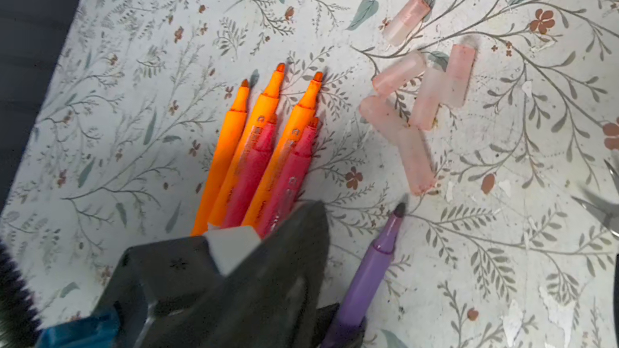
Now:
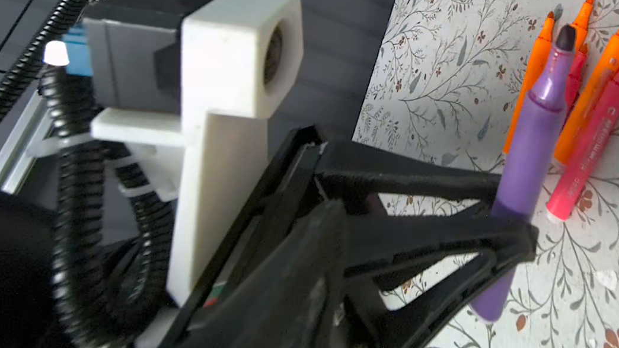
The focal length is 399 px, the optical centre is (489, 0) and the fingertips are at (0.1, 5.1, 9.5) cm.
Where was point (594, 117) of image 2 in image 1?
[277, 188]
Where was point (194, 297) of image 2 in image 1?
out of view
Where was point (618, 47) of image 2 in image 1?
[299, 117]
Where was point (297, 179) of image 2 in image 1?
out of view
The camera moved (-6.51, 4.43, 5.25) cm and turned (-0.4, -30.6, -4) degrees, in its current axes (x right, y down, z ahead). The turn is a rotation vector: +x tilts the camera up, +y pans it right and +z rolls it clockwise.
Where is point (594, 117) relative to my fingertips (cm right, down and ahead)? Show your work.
In image 1: (277, 188)
Lens distortion: small
With the camera's turn undone = (277, 188) rotated by (0.4, 30.6, 4) degrees = (497, 156)
Disparity in x = 497 - 594 = -97 px
Pixels from centre = 497 - 489 = 8 px
Depth = (focal length * move right - pixels from centre * move ahead) / disparity = (399 * (-6.51) - 8 * 5.25) / (-97) = (-2597.49 - 42) / (-97) = -2639.49 / (-97) = 27.2 cm
Right of the camera ≈ 7.2 cm
Down from the camera ≈ 7.4 cm
From the fingertips = (right, down, depth) - fingertips = (7.2, 7.4, 27.2) - (0.1, 5.1, 9.5) = (7.1, 2.3, 17.7) cm
If I closed now, would that point be between the fingertips? no
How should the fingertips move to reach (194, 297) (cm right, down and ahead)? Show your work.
In image 1: out of view, so can't triangulate
Depth by eye ≈ 11.9 cm
Right of the camera ≈ -8.8 cm
Down from the camera ≈ 8.3 cm
From the fingertips = (right, down, depth) - fingertips = (-8.8, 8.3, 11.9) - (0.1, 5.1, 9.5) = (-8.9, 3.2, 2.4) cm
If I closed now, would that point be between the fingertips? no
